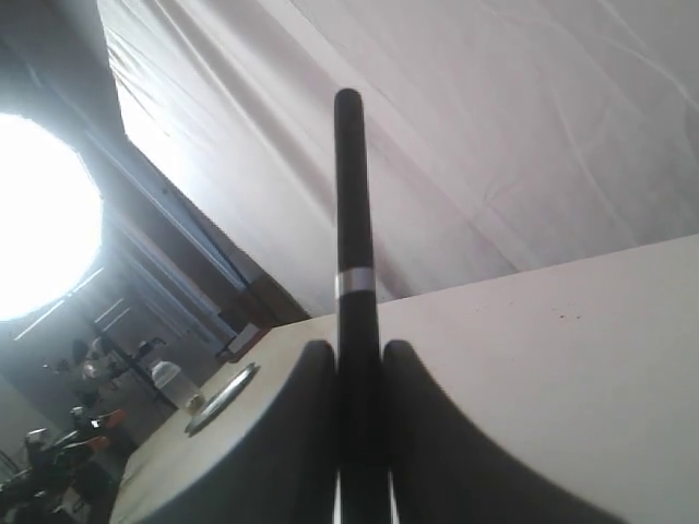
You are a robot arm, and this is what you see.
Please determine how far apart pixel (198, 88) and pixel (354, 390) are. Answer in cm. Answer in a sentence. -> The distance is about 127.5cm.
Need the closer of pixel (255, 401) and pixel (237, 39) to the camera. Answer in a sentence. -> I'd say pixel (237, 39).
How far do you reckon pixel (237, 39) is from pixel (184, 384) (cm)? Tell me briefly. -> Estimated: 125.3cm.
